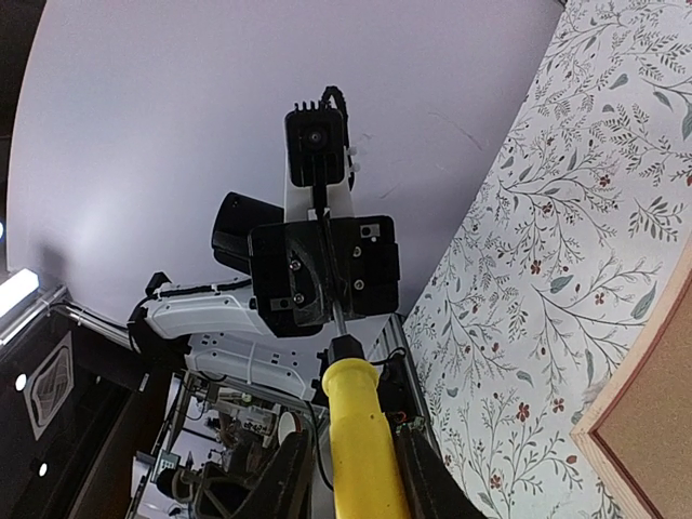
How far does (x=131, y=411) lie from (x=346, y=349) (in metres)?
5.31

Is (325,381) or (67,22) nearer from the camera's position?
(325,381)

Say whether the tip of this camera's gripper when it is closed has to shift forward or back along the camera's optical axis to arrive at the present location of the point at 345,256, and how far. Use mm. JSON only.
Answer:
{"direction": "forward", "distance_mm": 102}

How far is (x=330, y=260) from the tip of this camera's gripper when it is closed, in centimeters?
11.2

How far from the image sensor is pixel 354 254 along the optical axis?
0.21 meters

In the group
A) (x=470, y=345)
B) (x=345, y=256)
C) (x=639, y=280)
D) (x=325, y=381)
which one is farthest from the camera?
(x=470, y=345)

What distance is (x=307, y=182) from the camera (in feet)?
0.77

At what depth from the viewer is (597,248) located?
30.1 centimetres

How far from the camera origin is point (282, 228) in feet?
0.77

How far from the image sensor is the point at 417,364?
563mm

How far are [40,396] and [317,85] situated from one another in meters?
4.04

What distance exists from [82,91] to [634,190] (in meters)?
0.85

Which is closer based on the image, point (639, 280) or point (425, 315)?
point (639, 280)

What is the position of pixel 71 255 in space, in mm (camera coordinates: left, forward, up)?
(606, 654, 4)

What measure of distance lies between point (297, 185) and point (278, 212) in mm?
89

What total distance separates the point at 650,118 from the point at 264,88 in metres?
0.55

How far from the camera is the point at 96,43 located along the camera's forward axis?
1.618 feet

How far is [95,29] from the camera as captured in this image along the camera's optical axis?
481mm

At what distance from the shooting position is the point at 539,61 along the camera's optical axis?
0.56 m

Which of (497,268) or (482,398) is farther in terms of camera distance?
(497,268)

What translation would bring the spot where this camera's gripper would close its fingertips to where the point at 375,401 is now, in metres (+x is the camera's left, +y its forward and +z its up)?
(-0.007, 0.006, 0.011)

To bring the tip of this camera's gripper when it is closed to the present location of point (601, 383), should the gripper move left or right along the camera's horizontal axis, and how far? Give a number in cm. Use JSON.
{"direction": "right", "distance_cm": 20.9}

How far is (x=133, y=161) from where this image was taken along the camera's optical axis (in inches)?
23.37

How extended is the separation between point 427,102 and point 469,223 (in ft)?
0.72

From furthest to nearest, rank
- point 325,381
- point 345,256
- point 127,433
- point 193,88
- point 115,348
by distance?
1. point 127,433
2. point 115,348
3. point 193,88
4. point 345,256
5. point 325,381

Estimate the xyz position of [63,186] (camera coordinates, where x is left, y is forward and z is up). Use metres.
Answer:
(0.588, 0.596, 0.147)

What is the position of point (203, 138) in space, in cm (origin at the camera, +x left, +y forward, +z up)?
(25.2, 59.0, 20.8)
